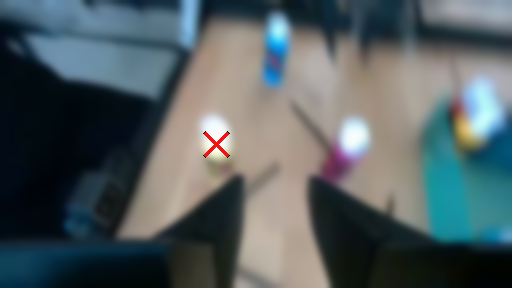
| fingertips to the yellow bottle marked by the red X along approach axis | 148 mm |
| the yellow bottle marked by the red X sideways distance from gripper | left by 49 mm |
